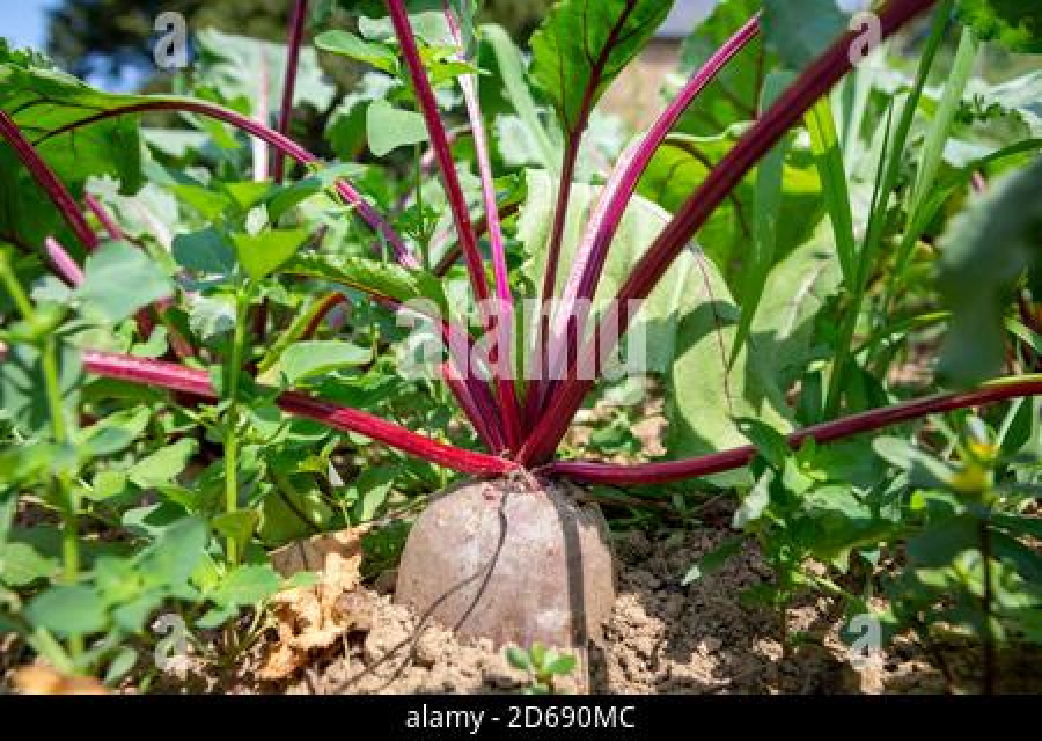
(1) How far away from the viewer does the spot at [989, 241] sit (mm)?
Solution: The spot at [989, 241] sits about 397 mm away.
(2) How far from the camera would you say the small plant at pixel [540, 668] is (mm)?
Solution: The camera is 486 mm from the small plant at pixel [540, 668].
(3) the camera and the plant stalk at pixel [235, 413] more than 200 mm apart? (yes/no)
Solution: yes
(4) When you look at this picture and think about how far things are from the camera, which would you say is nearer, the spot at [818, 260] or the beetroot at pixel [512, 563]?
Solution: The closer one is the beetroot at pixel [512, 563].
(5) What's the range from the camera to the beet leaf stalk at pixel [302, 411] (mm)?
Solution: It's roughly 547 mm from the lens.
